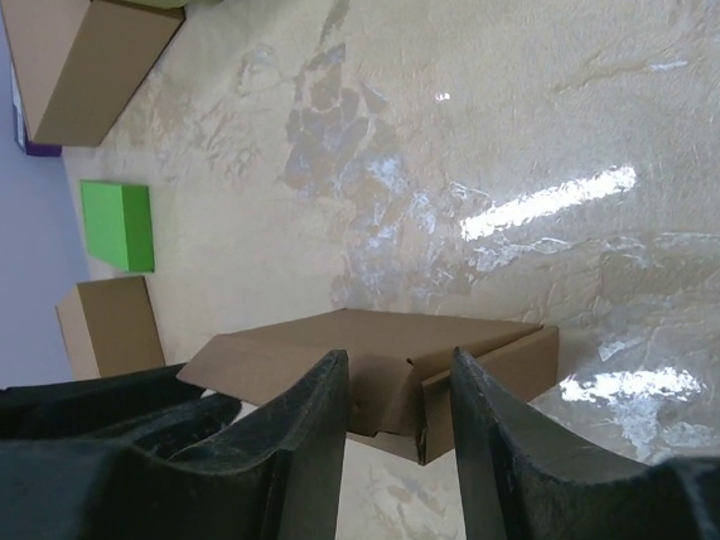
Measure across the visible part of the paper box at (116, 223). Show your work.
True span ≈ 8.2 cm
Edge pixels: (114, 182), (119, 268)
Span in the image = sqrt((119 - 114)^2 + (268 - 182)^2) = 86 px
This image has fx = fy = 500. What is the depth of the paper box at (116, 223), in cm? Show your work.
Depth = focal length * true span / span in the image = 500 * 8.2 / 86 = 47.7 cm
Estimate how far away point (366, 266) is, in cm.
27.2
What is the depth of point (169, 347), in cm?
49.5
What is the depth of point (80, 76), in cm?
40.6
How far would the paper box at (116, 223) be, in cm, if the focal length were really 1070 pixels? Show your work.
Depth = focal length * true span / span in the image = 1070 * 8.2 / 86 = 102.0 cm
